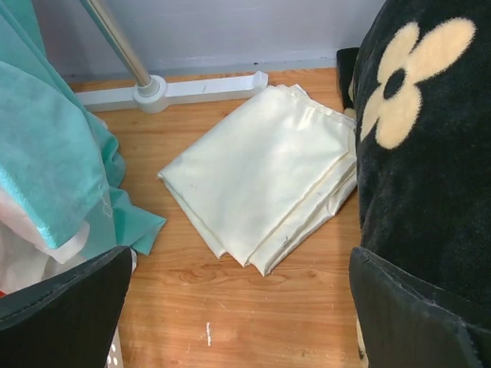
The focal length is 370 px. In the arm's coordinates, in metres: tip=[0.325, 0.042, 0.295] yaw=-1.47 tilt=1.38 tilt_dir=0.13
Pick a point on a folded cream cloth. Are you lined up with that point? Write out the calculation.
Folded cream cloth: pixel (257, 178)
Where the gripper would land if lowered vertically: (288, 355)
Gap right in the image ~ -0.028 m
Gap up in the image ~ 0.218 m
Image right, in the arm's axes = (cos(yaw), sin(yaw)) = (cos(-1.47), sin(-1.47)) = (0.101, -0.995)
Image up, in the arm's axes = (-sin(yaw), cos(yaw)) = (0.995, 0.101)
Move = gap right * image right + gap up * image up = -0.028 * (0.101, -0.995) + 0.218 * (0.995, 0.101) = (0.214, 0.050) m
Goal = tip + move = (0.325, 0.042) + (0.214, 0.050) = (0.539, 0.092) m
Distance to move = sqrt(0.214**2 + 0.050**2) = 0.220 m
Lined up (within 0.02 m)? 0.220 >= 0.02, so no
